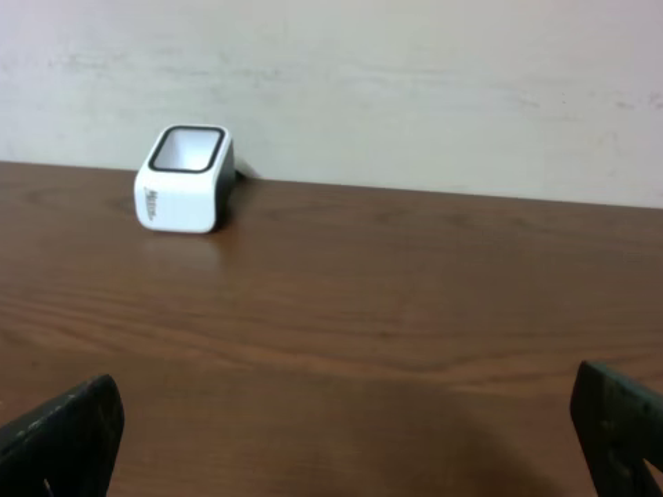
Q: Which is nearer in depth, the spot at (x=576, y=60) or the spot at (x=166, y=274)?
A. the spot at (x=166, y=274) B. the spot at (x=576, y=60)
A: A. the spot at (x=166, y=274)
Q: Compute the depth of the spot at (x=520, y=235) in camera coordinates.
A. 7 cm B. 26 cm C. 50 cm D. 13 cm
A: C. 50 cm
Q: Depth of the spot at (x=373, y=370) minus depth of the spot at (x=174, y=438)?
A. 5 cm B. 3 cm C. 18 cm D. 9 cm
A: A. 5 cm
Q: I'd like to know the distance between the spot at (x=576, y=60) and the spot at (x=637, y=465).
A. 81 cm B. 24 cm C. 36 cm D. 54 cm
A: D. 54 cm
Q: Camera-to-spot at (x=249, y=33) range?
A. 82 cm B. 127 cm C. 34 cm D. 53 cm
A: D. 53 cm
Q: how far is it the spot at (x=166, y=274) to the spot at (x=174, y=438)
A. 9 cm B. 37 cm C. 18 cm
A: C. 18 cm
